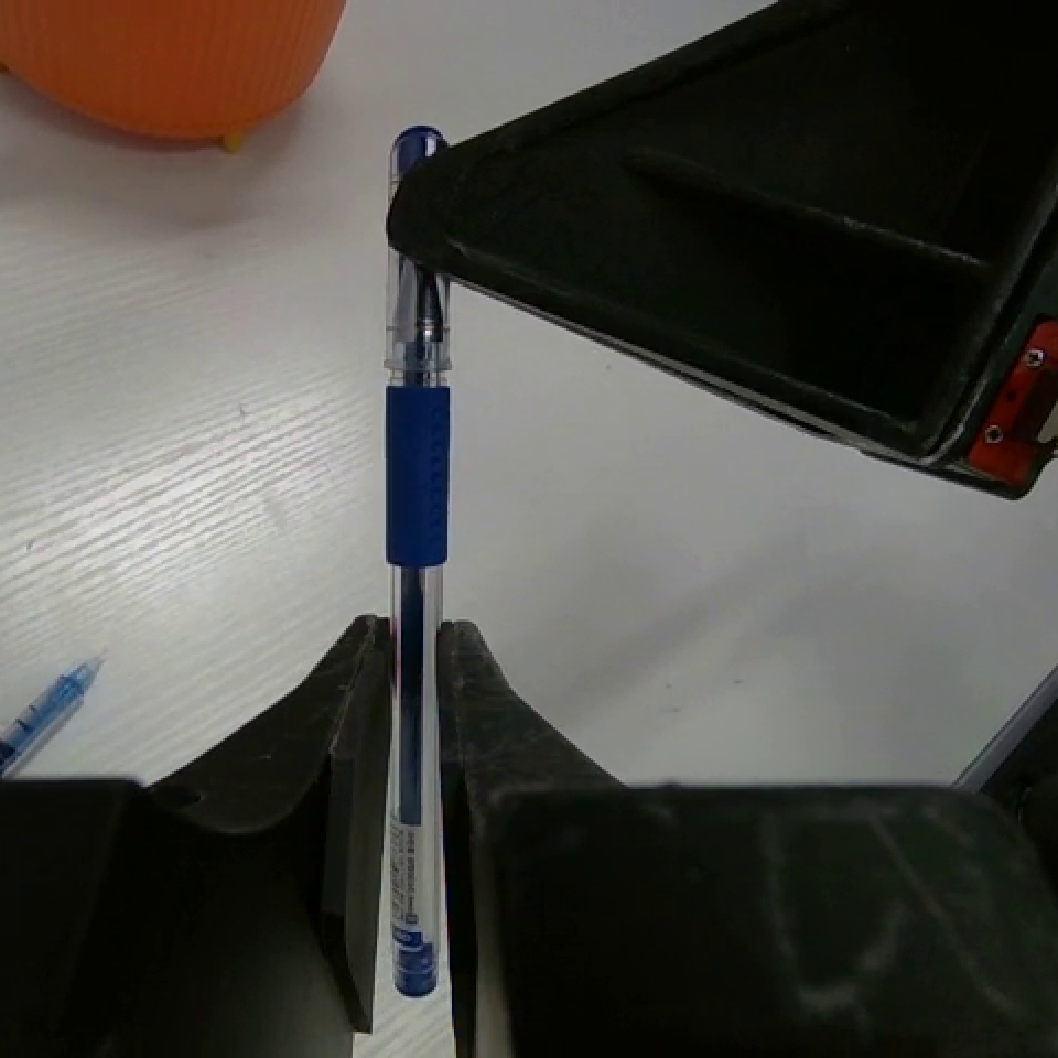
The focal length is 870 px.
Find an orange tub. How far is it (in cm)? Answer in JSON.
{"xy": [150, 67], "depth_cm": 29.1}
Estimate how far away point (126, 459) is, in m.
0.294
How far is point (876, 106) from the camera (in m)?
0.114
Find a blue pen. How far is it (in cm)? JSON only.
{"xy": [29, 732], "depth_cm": 25.1}
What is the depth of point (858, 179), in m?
0.115
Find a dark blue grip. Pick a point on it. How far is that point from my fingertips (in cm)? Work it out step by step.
Where the fingertips would meet: at (415, 635), depth ≈ 14.9 cm
Dark blue grip: at (415, 408), depth ≈ 13.9 cm
Forward = object depth − fingertip depth = 13.9 − 14.9 = -1.0 cm
Right of the fingertips ≈ 0.0 cm
Down from the fingertips ≈ -3.7 cm
Distance = √(forward² + right² + down²) = √((-1.0)² + 0.0² + (-3.7)²) = 3.8 cm
